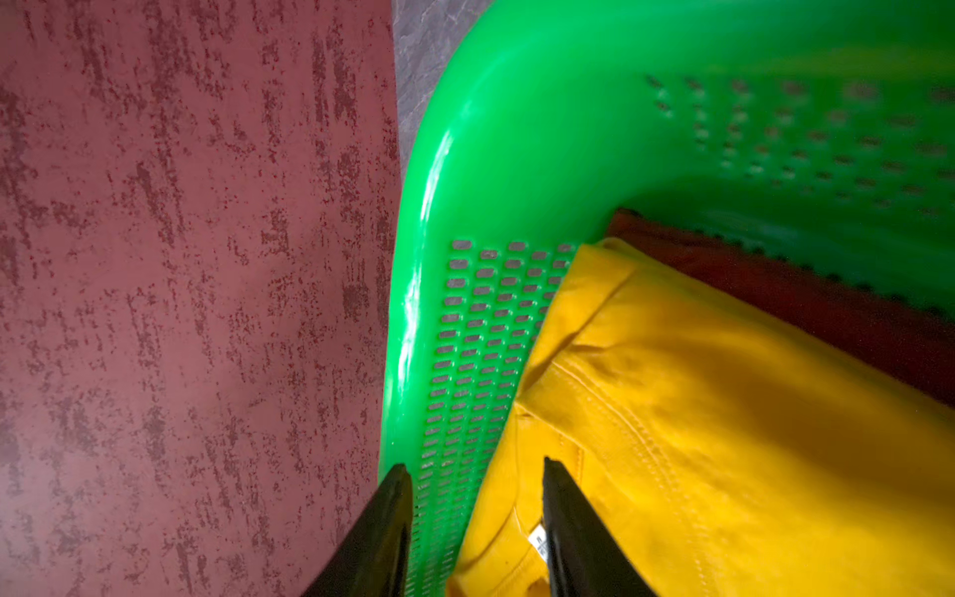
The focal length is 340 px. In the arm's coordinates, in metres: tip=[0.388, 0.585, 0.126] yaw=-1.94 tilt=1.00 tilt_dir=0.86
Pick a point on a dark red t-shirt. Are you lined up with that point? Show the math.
Dark red t-shirt: at (802, 299)
Where the gripper would land if lowered straight down: (592, 424)
Error right in the image: about 0.045 m
Error up in the image: about 0.048 m
Image right, in the arm's axes = (cos(yaw), sin(yaw)) = (cos(-1.94), sin(-1.94)) = (-0.361, -0.933)
Image up, in the arm's axes = (-sin(yaw), cos(yaw)) = (0.933, -0.361)
Move = error right * image right + error up * image up = 0.045 * (-0.361, -0.933) + 0.048 * (0.933, -0.361) = (0.029, -0.059) m
Target = tip + move = (0.388, 0.585) + (0.029, -0.059) = (0.417, 0.526) m
Distance to move = sqrt(0.029^2 + (-0.059)^2) = 0.066 m
Lined up (within 0.02 m)? 0.066 >= 0.02, so no
